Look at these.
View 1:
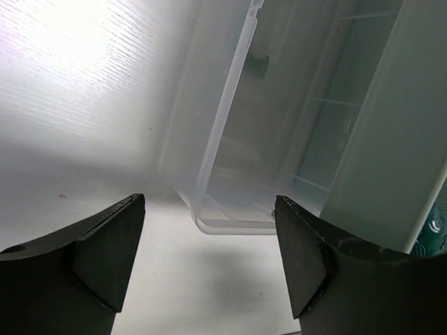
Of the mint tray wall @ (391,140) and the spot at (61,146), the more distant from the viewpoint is the spot at (61,146).
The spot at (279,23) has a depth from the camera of 0.323 metres.
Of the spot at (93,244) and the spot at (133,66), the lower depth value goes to the spot at (93,244).
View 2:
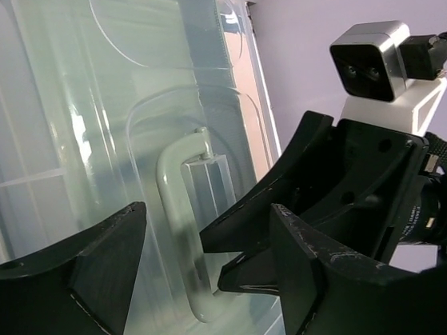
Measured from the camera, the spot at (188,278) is 0.178 metres away.
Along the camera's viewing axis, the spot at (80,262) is 0.080 metres out.
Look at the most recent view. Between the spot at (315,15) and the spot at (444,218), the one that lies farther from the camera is the spot at (315,15).
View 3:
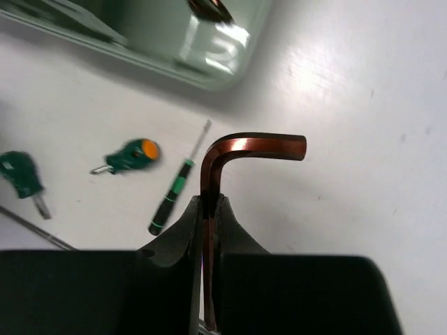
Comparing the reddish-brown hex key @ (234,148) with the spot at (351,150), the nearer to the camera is the reddish-brown hex key @ (234,148).
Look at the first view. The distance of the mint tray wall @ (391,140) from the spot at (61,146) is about 0.243 metres.
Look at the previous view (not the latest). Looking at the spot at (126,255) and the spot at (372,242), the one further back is the spot at (372,242).
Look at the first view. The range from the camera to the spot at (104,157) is 0.258 metres.
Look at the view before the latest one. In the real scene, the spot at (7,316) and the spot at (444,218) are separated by 0.247 metres, point to point.
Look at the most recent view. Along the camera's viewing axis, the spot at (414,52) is 0.246 metres out.
